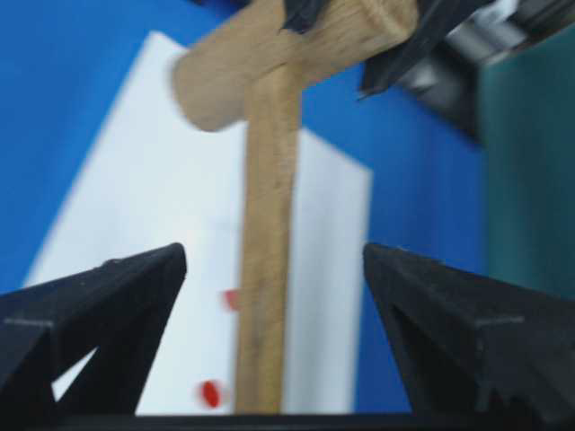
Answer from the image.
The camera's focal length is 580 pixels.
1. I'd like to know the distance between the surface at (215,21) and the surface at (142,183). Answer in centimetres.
They're about 17.5 cm apart.
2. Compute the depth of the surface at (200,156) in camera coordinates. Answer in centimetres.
It's 40.8 cm away.
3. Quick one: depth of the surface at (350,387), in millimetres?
About 398 mm from the camera.
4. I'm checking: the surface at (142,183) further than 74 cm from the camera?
no
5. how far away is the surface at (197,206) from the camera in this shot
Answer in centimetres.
It's roughly 38.8 cm from the lens.
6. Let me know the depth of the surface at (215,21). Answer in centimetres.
Around 47.4 cm.
